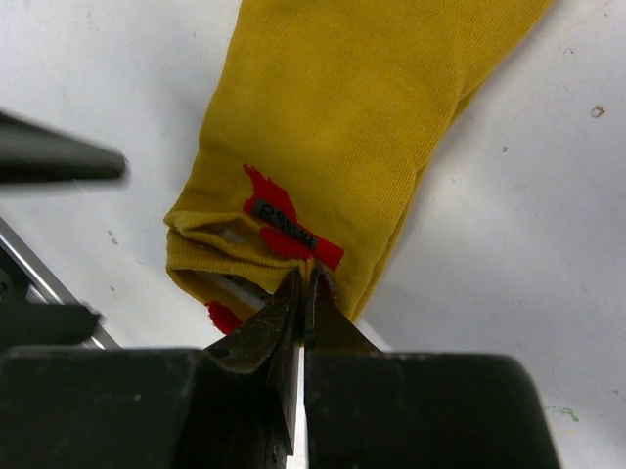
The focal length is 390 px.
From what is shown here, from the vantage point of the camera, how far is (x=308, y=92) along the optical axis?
115mm

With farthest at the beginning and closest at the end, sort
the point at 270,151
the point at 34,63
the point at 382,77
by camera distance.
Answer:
1. the point at 34,63
2. the point at 270,151
3. the point at 382,77

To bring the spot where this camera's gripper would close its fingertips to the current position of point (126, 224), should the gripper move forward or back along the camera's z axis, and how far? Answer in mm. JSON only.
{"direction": "forward", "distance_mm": 53}

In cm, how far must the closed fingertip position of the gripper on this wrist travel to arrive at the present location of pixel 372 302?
2.7

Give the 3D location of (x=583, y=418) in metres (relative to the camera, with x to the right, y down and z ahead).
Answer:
(0.091, 0.064, 0.131)

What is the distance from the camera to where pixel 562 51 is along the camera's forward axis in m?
0.094

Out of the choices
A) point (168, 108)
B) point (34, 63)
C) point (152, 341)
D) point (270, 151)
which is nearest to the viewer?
point (270, 151)

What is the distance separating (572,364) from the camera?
125 mm

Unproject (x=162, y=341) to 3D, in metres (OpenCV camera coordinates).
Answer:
(-0.097, 0.067, 0.234)

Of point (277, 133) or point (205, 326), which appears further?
point (205, 326)

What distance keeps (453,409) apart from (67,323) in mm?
123

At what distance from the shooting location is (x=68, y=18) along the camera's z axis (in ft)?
0.530

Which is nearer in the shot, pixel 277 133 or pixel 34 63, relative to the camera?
pixel 277 133

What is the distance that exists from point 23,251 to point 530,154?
31.5cm

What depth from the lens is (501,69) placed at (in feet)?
0.332

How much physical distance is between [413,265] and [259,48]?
0.287 feet

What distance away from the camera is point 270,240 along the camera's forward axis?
138mm

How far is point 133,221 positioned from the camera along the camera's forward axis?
0.651 feet

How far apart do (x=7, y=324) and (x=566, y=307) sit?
0.543 feet

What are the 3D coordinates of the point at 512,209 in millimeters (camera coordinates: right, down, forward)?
(57, -7, 114)

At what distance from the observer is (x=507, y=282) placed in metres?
0.124

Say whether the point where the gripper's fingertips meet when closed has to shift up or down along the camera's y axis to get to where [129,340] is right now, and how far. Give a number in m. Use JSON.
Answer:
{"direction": "down", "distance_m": 0.053}

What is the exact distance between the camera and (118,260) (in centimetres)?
21.9

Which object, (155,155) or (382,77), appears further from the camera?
(155,155)

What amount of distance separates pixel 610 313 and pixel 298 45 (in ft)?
0.399

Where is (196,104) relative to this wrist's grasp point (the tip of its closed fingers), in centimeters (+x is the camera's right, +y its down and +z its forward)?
(-4.4, -6.9, 0.1)

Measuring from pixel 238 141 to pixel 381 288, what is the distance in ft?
0.247
